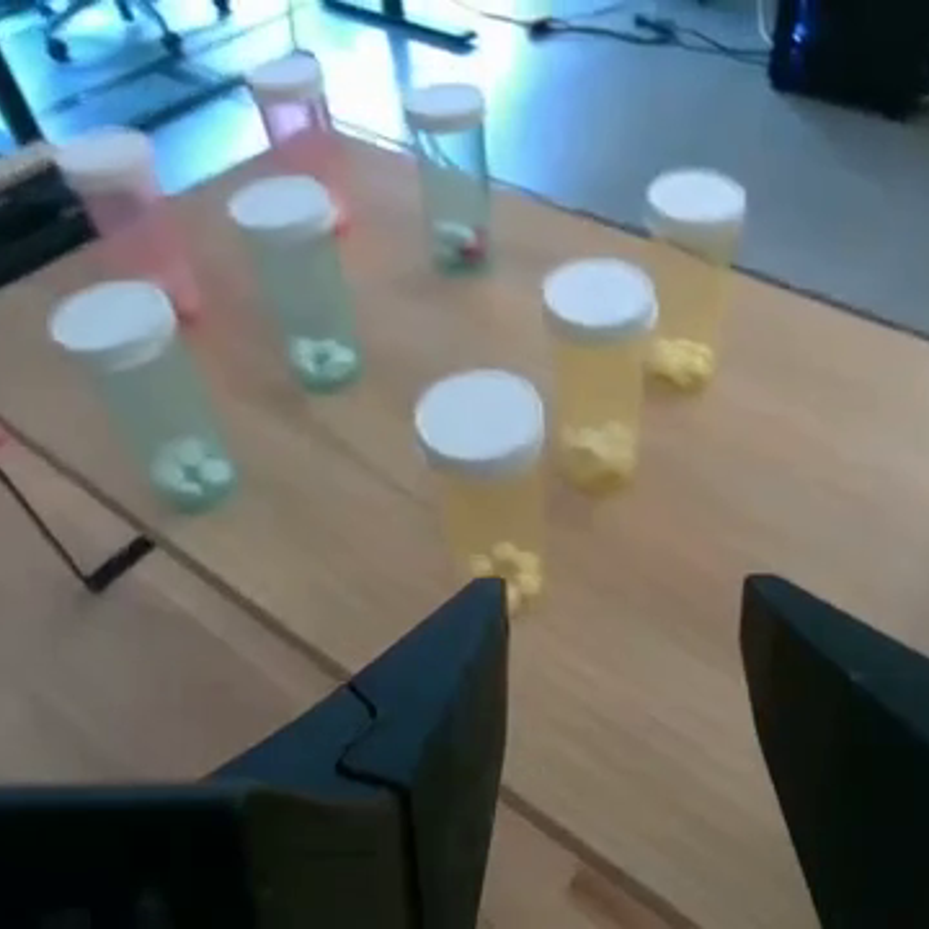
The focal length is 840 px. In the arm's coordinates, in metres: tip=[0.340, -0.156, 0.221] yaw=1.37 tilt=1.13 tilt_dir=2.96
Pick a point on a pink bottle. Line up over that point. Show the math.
Pink bottle: at (104, 158)
Going straight down, the gripper lands at: (633, 848)
Error right in the image ≈ -0.147 m
Error up in the image ≈ 0.177 m
Image right, in the arm's axes = (cos(yaw), sin(yaw)) = (cos(1.37), sin(1.37)) = (0.199, 0.980)
Image up, in the arm's axes = (-sin(yaw), cos(yaw)) = (-0.980, 0.199)
Move = error right × image right + error up × image up = -0.147 × (0.199, 0.980) + 0.177 × (-0.980, 0.199) = (-0.203, -0.109) m
Target = tip + move = (0.340, -0.156) + (-0.203, -0.109) = (0.137, -0.265) m
Distance to move = √((-0.203)² + (-0.109)²) = 0.230 m
Lined up before the move (within 0.02 m)? 0.230 ≥ 0.02, so no
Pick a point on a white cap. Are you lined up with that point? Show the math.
White cap: at (481, 424)
Going straight down, the gripper lands at: (633, 848)
Error right in the image ≈ -0.027 m
Error up in the image ≈ 0.061 m
Image right, in the arm's axes = (cos(yaw), sin(yaw)) = (cos(1.37), sin(1.37)) = (0.199, 0.980)
Image up, in the arm's axes = (-sin(yaw), cos(yaw)) = (-0.980, 0.199)
Move = error right × image right + error up × image up = -0.027 × (0.199, 0.980) + 0.061 × (-0.980, 0.199) = (-0.065, -0.014) m
Target = tip + move = (0.340, -0.156) + (-0.065, -0.014) = (0.275, -0.170) m
Distance to move = √((-0.065)² + (-0.014)²) = 0.066 m
Lined up (within 0.02 m)? 0.066 ≥ 0.02, so no
